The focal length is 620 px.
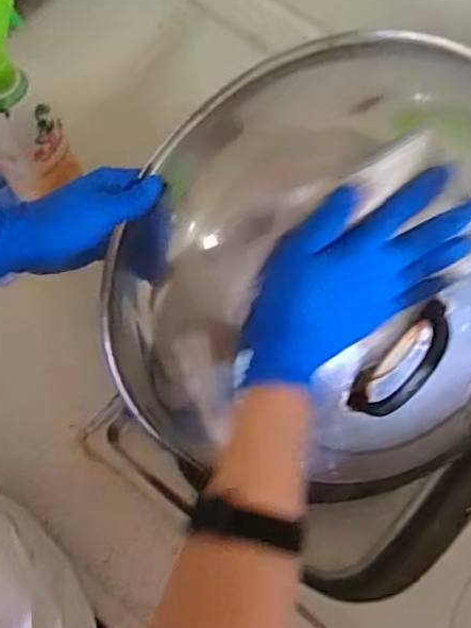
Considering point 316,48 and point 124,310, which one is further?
point 124,310

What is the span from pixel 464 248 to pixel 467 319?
0.07 m

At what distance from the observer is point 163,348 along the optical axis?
21.05 inches

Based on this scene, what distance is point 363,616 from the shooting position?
0.53 meters

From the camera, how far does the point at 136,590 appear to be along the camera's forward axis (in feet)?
1.75

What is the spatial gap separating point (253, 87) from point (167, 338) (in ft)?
0.68

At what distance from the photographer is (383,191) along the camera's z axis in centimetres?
40.9

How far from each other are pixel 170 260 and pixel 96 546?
26.8 centimetres

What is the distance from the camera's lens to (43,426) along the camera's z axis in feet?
2.37

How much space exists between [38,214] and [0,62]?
155 mm

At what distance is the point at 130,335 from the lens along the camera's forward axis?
532mm

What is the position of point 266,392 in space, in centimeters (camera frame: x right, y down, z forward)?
(1.9, 4.9, 38.3)

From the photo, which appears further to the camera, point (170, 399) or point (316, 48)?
point (170, 399)

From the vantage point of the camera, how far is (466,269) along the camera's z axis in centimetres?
45.4

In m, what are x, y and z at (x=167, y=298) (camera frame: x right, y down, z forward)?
(-0.056, -0.012, 0.516)

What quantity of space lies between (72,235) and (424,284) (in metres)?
0.25

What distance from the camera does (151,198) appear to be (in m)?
0.46

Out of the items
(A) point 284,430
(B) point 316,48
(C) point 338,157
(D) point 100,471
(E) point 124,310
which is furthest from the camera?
(D) point 100,471

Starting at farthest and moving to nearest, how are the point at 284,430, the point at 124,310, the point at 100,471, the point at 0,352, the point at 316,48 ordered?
the point at 0,352 > the point at 100,471 > the point at 124,310 > the point at 316,48 > the point at 284,430

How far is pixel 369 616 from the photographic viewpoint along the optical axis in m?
0.53

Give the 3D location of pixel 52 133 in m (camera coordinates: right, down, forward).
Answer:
(-0.165, -0.161, 0.584)

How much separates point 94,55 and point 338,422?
56.6 centimetres

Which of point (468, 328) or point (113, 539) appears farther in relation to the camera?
point (113, 539)
